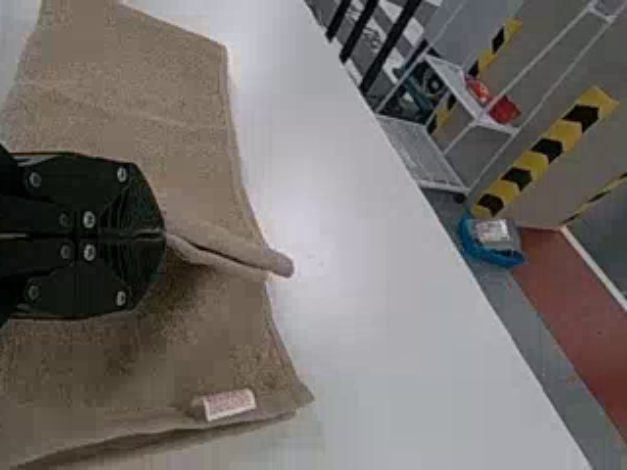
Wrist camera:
> Which is further into the scene, the towel located at (120, 108) or the spot at pixel (398, 104)? Reply in plain English.
Probably the spot at pixel (398, 104).
> What's the camera depth reading for the spot at pixel (240, 192)? Reply in plain English.
The camera is 13.9 inches from the spot at pixel (240, 192).
> Checking: how far is the spot at pixel (435, 429) from my camera right now? Reply in plain English.
Roughly 11.8 inches.
> 75 inches — is the spot at pixel (565, 255) closer than that to the camera? Return a boolean.
False
